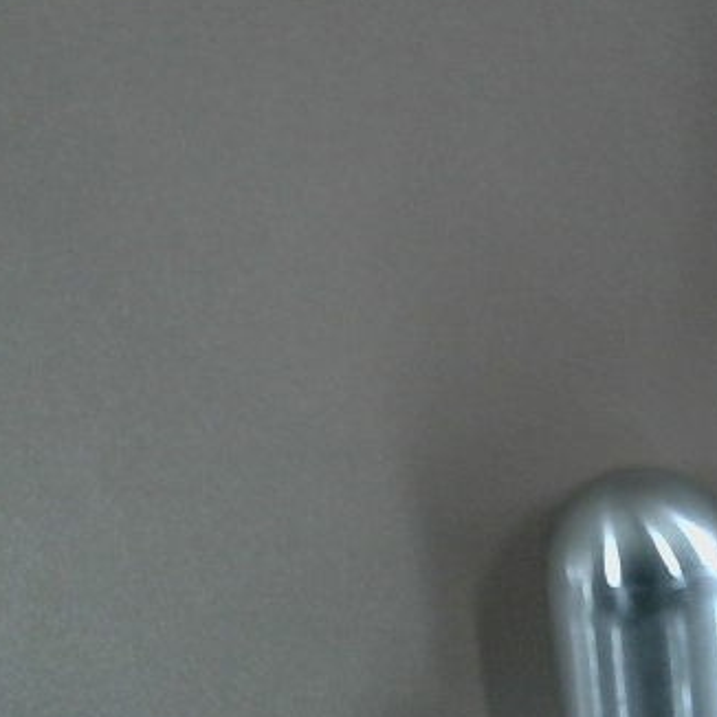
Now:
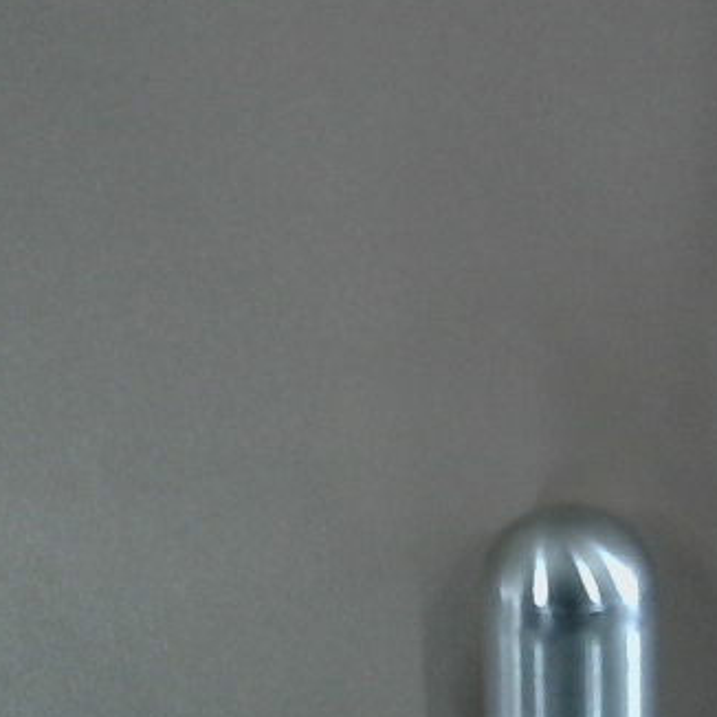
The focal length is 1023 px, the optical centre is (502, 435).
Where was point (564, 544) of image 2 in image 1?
[634, 515]
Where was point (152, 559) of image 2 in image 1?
[168, 572]
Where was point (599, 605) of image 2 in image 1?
[681, 580]
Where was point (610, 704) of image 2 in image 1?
[692, 683]
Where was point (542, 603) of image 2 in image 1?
[615, 583]
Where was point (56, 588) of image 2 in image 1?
[64, 613]
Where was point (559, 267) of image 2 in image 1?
[597, 199]
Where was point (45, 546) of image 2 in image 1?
[47, 569]
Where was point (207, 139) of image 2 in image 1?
[181, 89]
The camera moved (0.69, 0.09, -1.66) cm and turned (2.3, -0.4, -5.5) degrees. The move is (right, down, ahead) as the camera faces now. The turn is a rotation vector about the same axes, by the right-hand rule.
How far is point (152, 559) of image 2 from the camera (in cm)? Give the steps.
Match in image 1: (168, 572)
Lens distortion: small
With the camera's turn undone = (168, 572) rotated by (-2.3, 0.4, 5.5) degrees = (160, 581)
Disparity in y = 581 − 559 = 22 px
Pixels from centre = 581 − 435 = 146 px
Depth = (focal length × move down − pixels from centre × move ahead) ÷ disparity = (1023 × 0.09 − 146 × (-1.66)) ÷ 22 = (92.07 − (-242.36)) ÷ 22 = 334.43 ÷ 22 = 15.2 cm
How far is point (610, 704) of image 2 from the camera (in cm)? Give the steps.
Match in image 1: (692, 683)
Lens distortion: small
With the camera's turn undone = (692, 683) rotated by (-2.3, 0.4, 5.5) degrees = (675, 745)
Disparity in x = 675 − 610 = 65 px
Pixels from centre = 675 − 502 = 173 px
Depth = (focal length × move right − pixels from centre × move ahead) ÷ disparity = (1023 × 0.69 − 173 × (-1.66)) ÷ 65 = (705.87 − (-287.18)) ÷ 65 = 993.05 ÷ 65 = 15.3 cm
